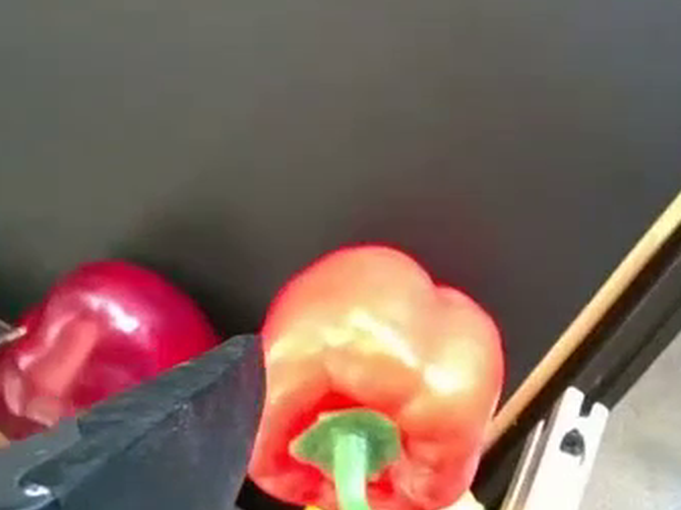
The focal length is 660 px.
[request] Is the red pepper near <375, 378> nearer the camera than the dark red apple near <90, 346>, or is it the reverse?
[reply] red pepper
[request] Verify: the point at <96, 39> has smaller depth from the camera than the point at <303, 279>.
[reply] No.
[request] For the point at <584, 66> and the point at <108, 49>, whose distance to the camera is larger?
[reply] point at <108, 49>
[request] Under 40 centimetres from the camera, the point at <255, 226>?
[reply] Yes.
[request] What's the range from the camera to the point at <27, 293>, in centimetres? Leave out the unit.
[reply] 26.7
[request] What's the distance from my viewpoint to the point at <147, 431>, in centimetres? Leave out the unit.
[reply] 7.7
